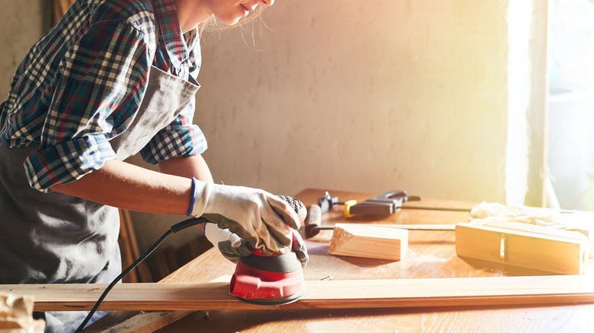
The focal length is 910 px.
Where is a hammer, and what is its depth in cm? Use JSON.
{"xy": [317, 223], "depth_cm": 199.5}
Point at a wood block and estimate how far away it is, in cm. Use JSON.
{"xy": [524, 245], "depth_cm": 175.0}
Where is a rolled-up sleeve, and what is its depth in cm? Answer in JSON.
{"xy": [90, 104], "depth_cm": 143.5}
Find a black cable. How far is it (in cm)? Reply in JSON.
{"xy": [140, 260], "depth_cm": 155.8}
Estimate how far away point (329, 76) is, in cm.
261.2
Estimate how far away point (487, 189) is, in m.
2.468
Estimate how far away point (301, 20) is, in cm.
261.4
